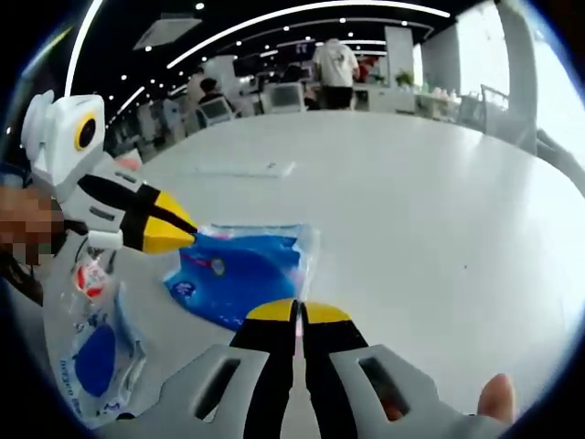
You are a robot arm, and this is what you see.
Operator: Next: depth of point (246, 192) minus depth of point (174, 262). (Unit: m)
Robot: 0.09 m
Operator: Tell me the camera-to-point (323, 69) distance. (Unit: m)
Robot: 1.88 m
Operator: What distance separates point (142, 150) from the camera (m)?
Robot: 3.48 m
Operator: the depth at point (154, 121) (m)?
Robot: 3.50 m
